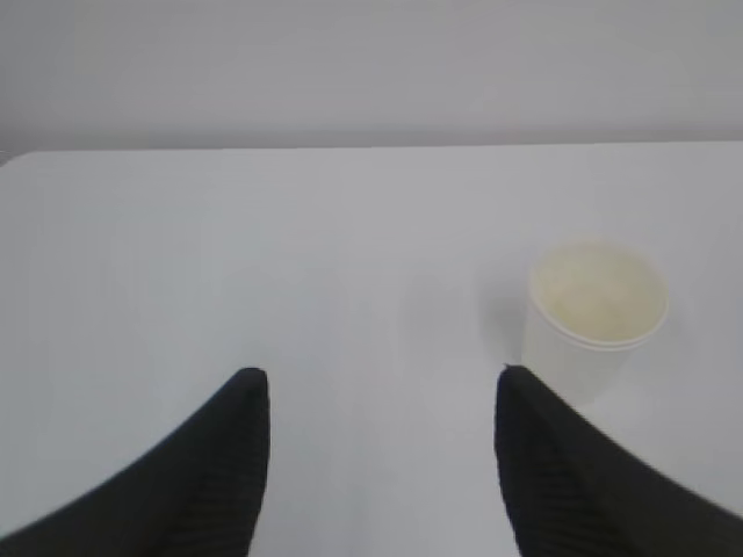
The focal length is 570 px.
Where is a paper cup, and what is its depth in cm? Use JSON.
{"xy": [597, 296], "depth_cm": 32.5}
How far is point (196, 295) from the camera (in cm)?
41.4
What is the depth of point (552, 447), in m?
0.09
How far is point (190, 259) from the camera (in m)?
0.44
